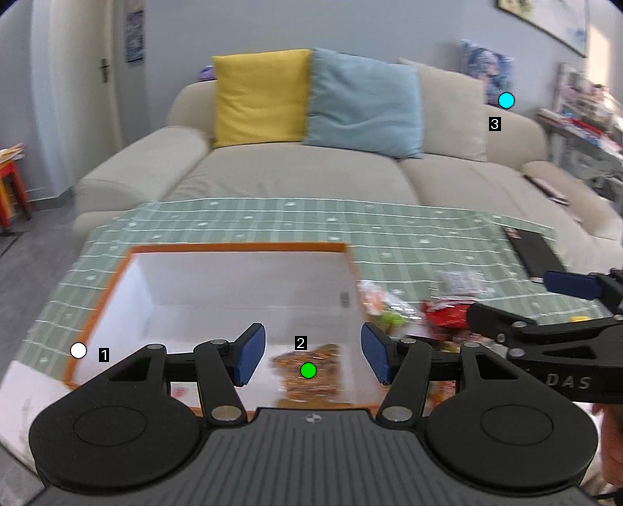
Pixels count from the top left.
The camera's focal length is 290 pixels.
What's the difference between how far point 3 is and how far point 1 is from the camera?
Approx. 90.9 cm.
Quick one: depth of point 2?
Approx. 33.9 cm.
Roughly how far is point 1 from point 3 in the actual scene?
Approx. 182.3 cm.
